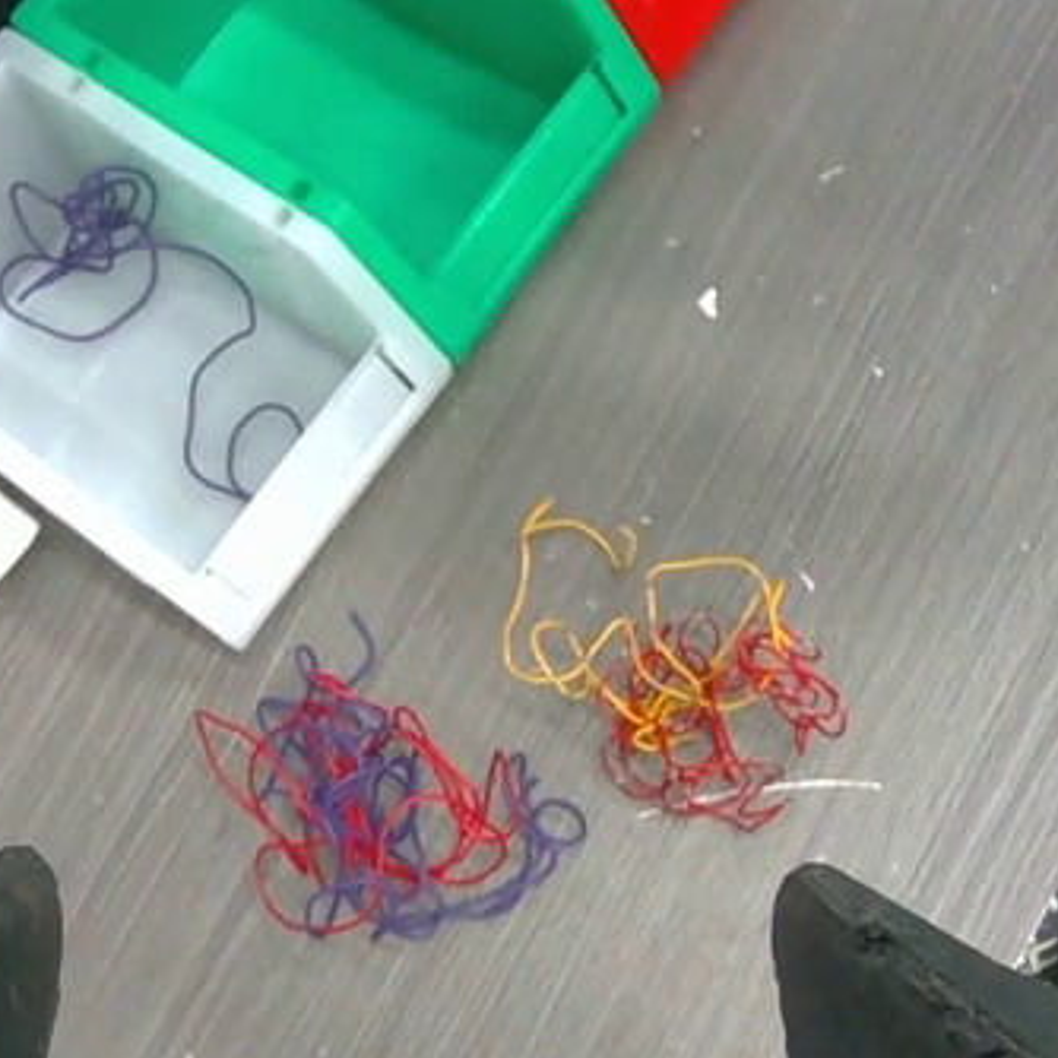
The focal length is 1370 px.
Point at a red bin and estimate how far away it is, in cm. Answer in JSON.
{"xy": [663, 11], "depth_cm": 45.9}
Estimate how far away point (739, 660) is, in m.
0.46
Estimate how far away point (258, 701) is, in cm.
47.2
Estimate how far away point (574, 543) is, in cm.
47.3
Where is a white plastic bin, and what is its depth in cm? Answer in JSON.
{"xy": [64, 413], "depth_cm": 50.5}
